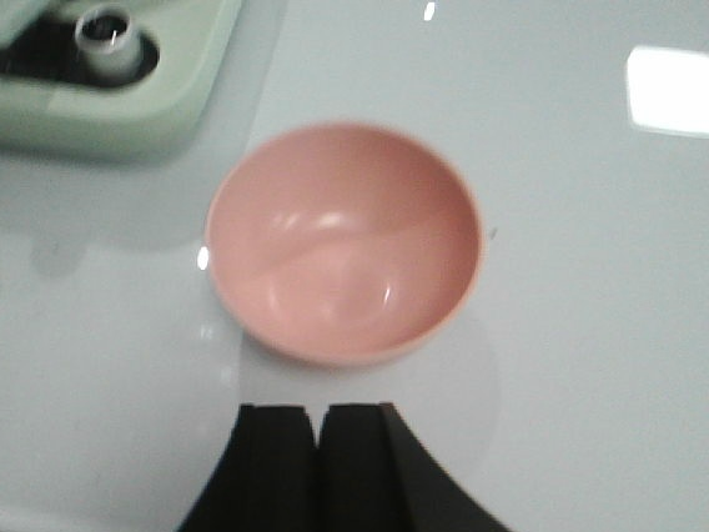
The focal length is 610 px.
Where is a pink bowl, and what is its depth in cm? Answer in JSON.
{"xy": [343, 234], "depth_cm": 36.1}
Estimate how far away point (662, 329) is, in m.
0.337
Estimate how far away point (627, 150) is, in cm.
40.2
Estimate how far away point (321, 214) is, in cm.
36.6
